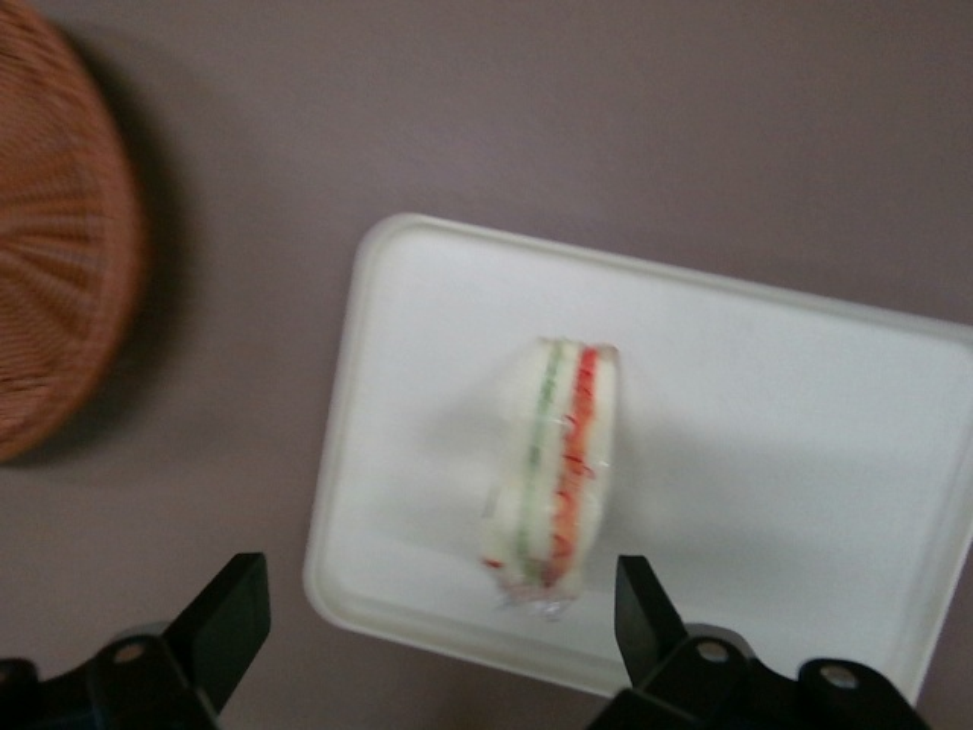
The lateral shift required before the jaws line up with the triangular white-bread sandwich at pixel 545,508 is 1.7 inches to the right.
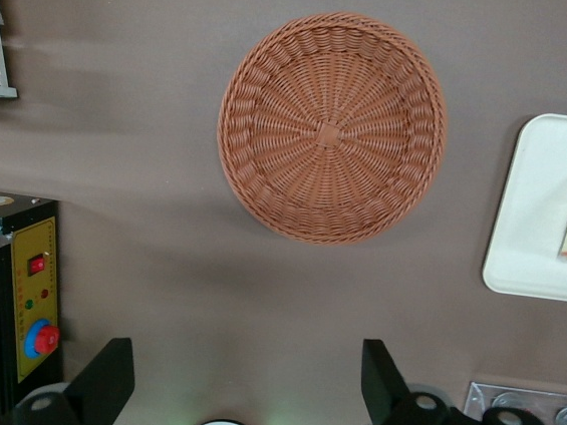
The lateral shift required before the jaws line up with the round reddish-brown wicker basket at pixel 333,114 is 3.5 inches to the right.
